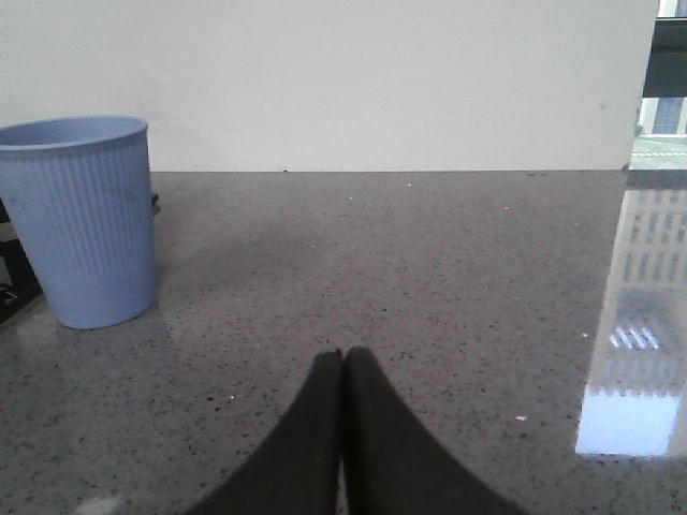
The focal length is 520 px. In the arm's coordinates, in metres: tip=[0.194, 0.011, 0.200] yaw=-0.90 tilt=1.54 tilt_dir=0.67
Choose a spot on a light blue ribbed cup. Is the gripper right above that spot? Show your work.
Light blue ribbed cup: at (75, 174)
Going straight down, the gripper lands: below the picture
Offset right in the picture ≈ -0.127 m
Offset up in the picture ≈ 0.153 m
Picture right, in the arm's axes = (cos(yaw), sin(yaw)) = (cos(-0.90), sin(-0.90)) = (0.622, -0.783)
Picture up, in the arm's axes = (-sin(yaw), cos(yaw)) = (0.783, 0.622)
Move = offset right × picture right + offset up × picture up = -0.127 × (0.622, -0.783) + 0.153 × (0.783, 0.622) = (0.041, 0.195) m
Goal = tip + move = (0.194, 0.011) + (0.041, 0.195) = (0.235, 0.206) m
Length of the move = √(0.041² + 0.195²) = 0.199 m
Lined up (within 0.02 m)? 0.199 ≥ 0.02, so no
